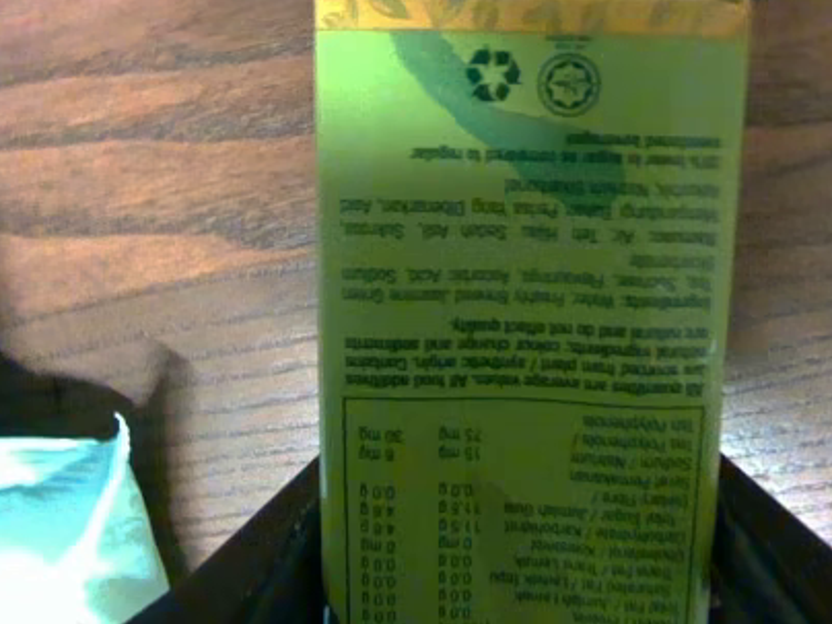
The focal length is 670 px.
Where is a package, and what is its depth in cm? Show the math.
Position in the image: (530, 110)
Edge pixels: (322, 306), (728, 306)
Apparent span = 728 - 322 = 406 px
Physical span ≈ 3.9 cm
Depth = focal length × physical span / apparent span = 670 × 3.9 / 406 = 6.4 cm
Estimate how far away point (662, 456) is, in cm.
6.6
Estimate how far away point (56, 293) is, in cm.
13.1
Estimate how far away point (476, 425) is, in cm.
6.6
